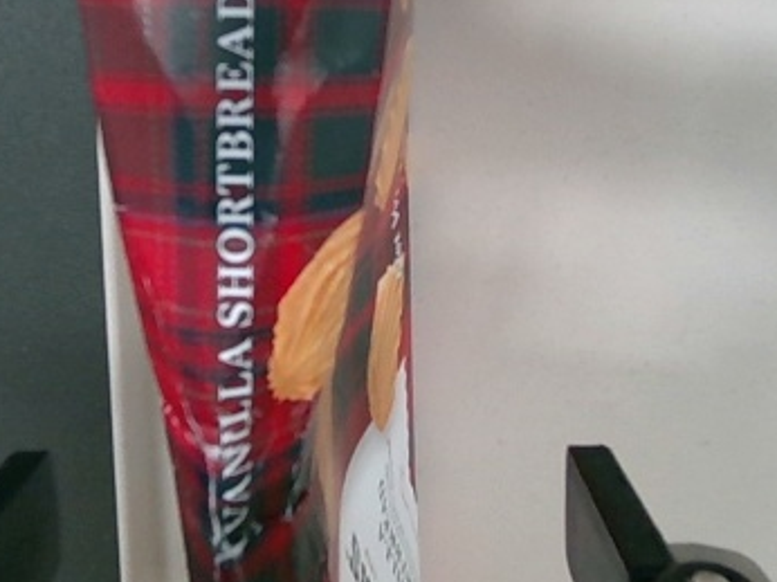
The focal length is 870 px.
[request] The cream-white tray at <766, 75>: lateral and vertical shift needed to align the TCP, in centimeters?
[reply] 10.8 cm right and 6.8 cm up
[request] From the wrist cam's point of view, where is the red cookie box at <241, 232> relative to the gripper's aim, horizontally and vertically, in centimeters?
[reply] 0.3 cm left and 5.7 cm up
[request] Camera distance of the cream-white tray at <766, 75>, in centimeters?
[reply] about 21.0 cm
